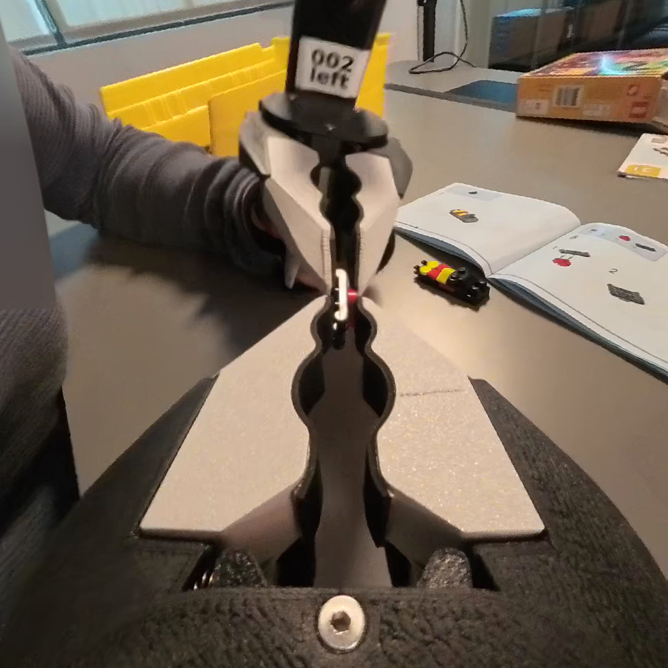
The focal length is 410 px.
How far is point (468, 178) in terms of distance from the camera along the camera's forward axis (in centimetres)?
41.1

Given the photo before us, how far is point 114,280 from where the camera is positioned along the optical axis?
35.6 cm

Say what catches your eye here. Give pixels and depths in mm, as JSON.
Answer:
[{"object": "grey tabletop", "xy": [632, 440], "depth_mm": 182}, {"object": "opened orange cardboard box", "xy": [608, 84], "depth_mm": 431}, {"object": "open instruction booklet", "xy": [597, 277], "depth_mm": 256}]

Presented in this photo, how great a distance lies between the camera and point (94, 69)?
7.656 feet

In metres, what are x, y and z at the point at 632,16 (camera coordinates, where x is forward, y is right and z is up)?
(3.541, 2.610, 2.768)

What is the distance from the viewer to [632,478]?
0.556ft

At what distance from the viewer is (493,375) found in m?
0.22

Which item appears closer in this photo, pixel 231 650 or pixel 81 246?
pixel 231 650

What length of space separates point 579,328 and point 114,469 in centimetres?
24.5

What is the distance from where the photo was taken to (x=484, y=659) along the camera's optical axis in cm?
4.6

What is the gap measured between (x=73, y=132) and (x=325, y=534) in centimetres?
35.6

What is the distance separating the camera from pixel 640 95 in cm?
41.6

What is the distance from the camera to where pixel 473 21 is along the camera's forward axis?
10.197ft

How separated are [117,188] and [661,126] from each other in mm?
531

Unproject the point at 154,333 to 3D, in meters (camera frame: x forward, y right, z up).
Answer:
(0.293, -0.126, 0.000)

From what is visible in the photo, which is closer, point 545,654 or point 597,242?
point 545,654

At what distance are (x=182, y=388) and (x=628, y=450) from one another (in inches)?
9.18
